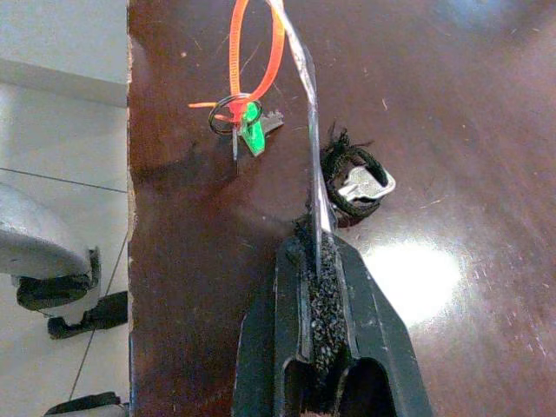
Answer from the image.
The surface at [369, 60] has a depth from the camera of 19.7 cm.
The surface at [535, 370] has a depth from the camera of 12.9 cm.
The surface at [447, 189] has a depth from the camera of 16.3 cm.
